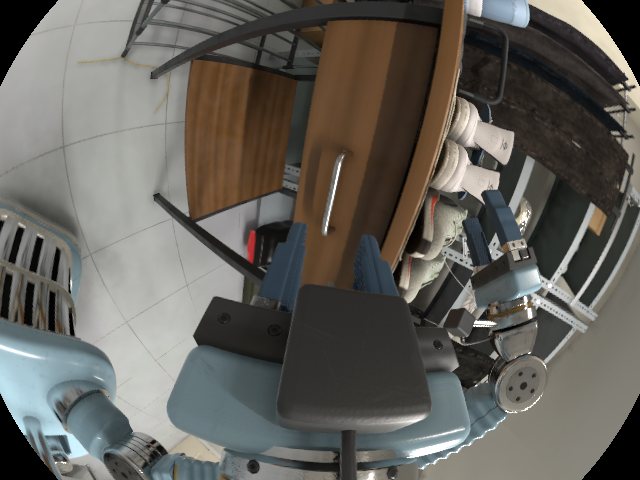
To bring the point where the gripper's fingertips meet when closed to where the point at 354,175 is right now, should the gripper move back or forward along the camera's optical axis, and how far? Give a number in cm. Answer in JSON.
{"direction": "forward", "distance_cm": 7.8}

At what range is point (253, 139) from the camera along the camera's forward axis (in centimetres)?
61.7

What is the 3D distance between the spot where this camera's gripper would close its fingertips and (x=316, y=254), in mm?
157

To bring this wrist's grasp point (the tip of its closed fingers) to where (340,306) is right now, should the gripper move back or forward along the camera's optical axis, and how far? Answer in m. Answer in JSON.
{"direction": "back", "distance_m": 0.108}

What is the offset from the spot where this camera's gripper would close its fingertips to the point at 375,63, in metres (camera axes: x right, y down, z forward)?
(0.050, -0.190, 0.009)

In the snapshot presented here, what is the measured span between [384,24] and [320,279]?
356 millimetres

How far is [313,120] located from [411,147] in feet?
0.396

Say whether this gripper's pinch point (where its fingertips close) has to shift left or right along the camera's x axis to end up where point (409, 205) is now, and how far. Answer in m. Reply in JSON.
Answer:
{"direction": "right", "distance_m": 0.075}

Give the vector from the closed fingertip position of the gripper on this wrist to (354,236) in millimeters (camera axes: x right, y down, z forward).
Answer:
(35, -8, 109)

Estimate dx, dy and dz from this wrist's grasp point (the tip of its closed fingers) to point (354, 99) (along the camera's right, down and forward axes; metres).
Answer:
(0.029, -0.157, 0.039)

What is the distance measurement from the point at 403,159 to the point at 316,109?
0.119 metres

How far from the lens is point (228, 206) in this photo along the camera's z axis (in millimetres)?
675

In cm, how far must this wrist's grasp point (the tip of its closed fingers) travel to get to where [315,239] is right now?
14.6

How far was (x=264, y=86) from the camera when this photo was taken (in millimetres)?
537

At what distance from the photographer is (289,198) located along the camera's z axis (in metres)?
1.291

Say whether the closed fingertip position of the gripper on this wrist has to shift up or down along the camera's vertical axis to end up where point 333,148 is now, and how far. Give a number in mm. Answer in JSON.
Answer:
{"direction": "up", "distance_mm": 111}

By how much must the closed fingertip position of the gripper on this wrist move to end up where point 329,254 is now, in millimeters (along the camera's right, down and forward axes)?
(5, 17, 142)

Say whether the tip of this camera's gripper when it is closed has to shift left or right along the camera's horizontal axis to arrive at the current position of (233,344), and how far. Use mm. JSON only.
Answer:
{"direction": "left", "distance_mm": 35}

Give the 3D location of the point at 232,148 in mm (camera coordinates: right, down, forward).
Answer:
(-262, -274, 565)

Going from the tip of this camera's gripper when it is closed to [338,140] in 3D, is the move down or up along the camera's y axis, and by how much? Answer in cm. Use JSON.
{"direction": "up", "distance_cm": 11.8}
